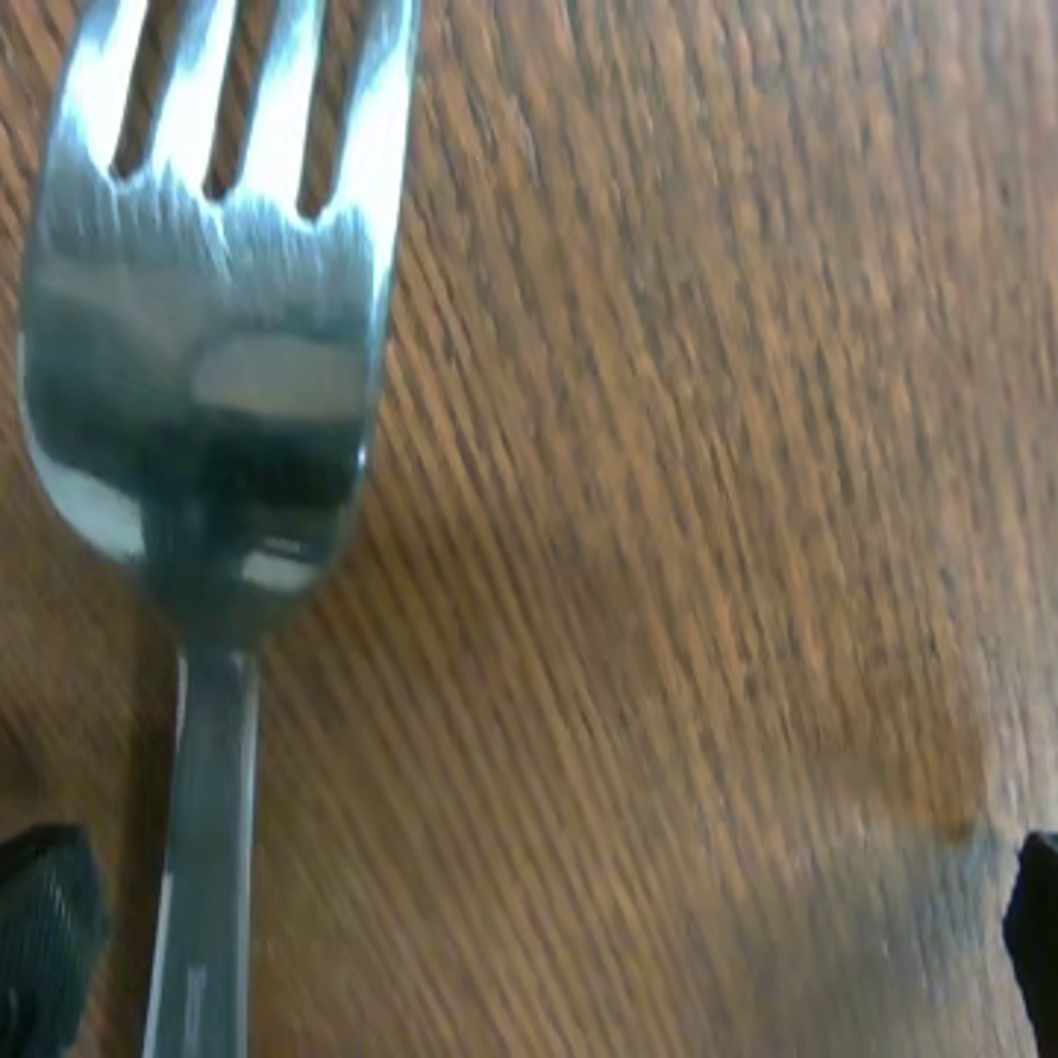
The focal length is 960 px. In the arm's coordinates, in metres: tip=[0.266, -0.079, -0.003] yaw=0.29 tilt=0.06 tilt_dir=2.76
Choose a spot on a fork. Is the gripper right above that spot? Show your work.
Fork: pixel (204, 310)
Spot straight below the gripper: (546, 811)
Offset right in the image: about -0.029 m
Offset up in the image: about 0.054 m
Image right, in the arm's axes = (cos(yaw), sin(yaw)) = (cos(0.29), sin(0.29)) = (0.958, 0.286)
Image up, in the arm's axes = (-sin(yaw), cos(yaw)) = (-0.286, 0.958)
Move = offset right * image right + offset up * image up = -0.029 * (0.958, 0.286) + 0.054 * (-0.286, 0.958) = (-0.043, 0.043) m
New position = tip + move = (0.266, -0.079) + (-0.043, 0.043) = (0.223, -0.036) m
Distance to move = sqrt((-0.043)^2 + 0.043^2) = 0.061 m
Lined up (within 0.02 m)? 0.061 >= 0.02, so no
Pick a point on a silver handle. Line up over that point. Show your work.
Silver handle: pixel (204, 941)
Spot straight below the gripper: (546, 811)
Offset right in the image: about -0.038 m
Offset up in the image: about -0.016 m
Image right, in the arm's axes = (cos(yaw), sin(yaw)) = (cos(0.29), sin(0.29)) = (0.958, 0.286)
Image up, in the arm's axes = (-sin(yaw), cos(yaw)) = (-0.286, 0.958)
Move = offset right * image right + offset up * image up = -0.038 * (0.958, 0.286) + (-0.016) * (-0.286, 0.958) = (-0.032, -0.026) m
New position = tip + move = (0.266, -0.079) + (-0.032, -0.026) = (0.234, -0.105) m
Distance to move = sqrt((-0.032)^2 + (-0.026)^2) = 0.041 m
Already lined up (within 0.02 m)? 0.041 >= 0.02, so no
